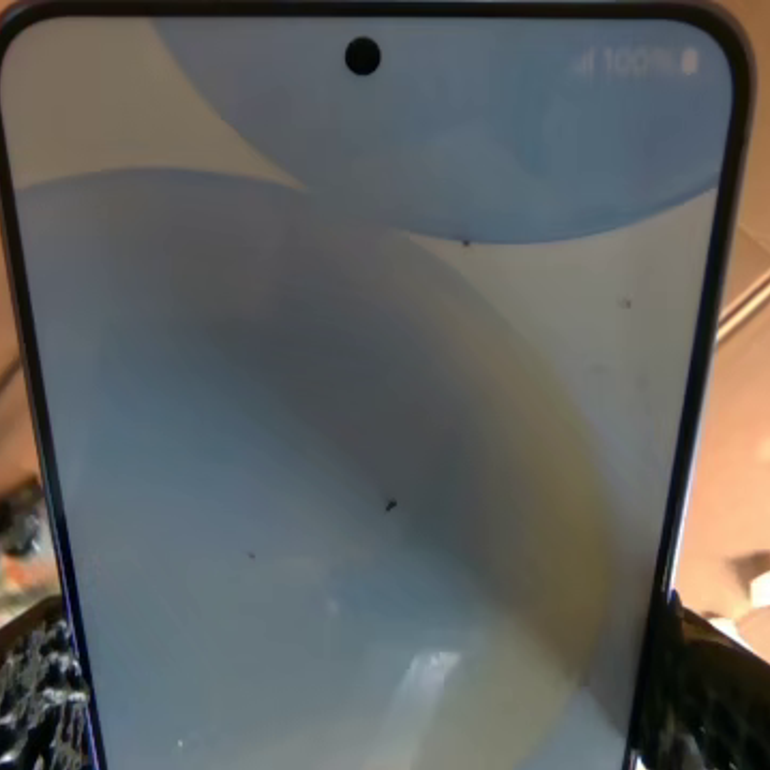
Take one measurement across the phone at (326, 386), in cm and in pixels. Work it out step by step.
Actual size ~ 7.4 cm
Opposite edges: (29, 385), (703, 388)
Size in pixels = sqrt((703 - 29)**2 + (388 - 385)**2) = 674 px
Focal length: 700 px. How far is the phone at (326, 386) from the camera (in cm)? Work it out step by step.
Depth = focal length * actual size / size in pixels = 700 * 7.4 / 674 = 7.7 cm
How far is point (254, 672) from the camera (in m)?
0.089
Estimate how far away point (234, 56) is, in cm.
6.5
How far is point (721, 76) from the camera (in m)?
0.065
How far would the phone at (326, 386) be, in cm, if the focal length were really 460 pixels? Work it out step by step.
Depth = focal length * actual size / size in pixels = 460 * 7.4 / 674 = 5.1 cm
